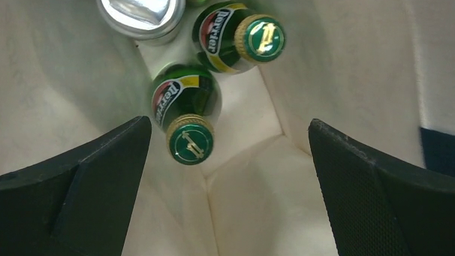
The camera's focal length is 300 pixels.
sideways move to the green Perrier bottle at column 223, row 22: left by 4 millimeters
forward gap from fingertips along the gripper's pointing direction to the green Perrier bottle at column 223, row 22: 89 millimeters
